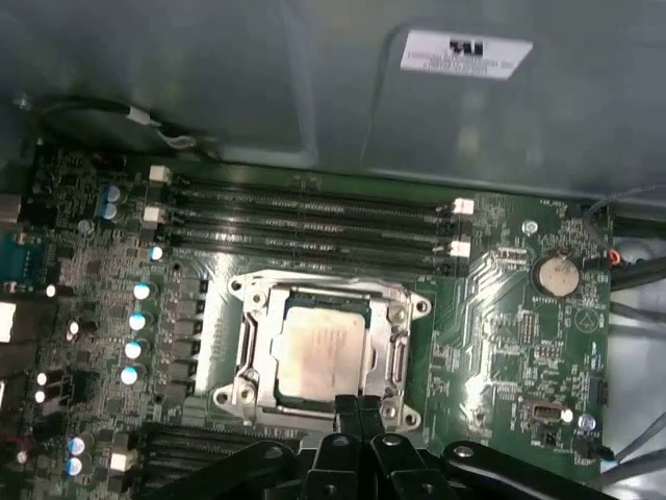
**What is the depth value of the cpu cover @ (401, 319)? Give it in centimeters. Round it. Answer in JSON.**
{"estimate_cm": 20}

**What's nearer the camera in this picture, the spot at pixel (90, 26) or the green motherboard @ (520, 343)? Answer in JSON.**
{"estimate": "spot at pixel (90, 26)"}

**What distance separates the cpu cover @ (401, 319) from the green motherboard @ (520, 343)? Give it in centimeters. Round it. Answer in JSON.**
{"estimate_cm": 6}

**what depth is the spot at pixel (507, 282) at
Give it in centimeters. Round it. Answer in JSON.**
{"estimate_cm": 21}

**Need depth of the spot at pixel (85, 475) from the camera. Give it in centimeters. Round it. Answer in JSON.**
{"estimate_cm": 20}

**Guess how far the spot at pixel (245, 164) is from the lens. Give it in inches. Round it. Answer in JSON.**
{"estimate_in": 8}

